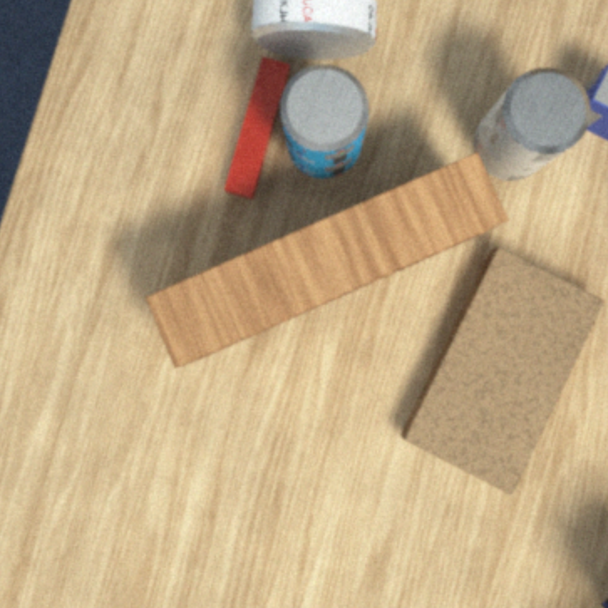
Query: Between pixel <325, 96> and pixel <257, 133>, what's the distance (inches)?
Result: 5
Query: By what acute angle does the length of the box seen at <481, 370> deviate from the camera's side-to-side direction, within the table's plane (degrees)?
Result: 63
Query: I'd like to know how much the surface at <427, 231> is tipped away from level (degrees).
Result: 0
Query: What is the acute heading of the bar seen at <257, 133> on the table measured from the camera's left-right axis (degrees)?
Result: 75
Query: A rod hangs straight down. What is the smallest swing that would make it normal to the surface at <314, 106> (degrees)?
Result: 0
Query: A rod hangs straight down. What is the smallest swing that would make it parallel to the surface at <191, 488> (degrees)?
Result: 90
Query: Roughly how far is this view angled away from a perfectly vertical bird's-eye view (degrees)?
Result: 1
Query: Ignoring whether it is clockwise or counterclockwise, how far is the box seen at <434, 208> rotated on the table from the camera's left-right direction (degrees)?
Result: 24
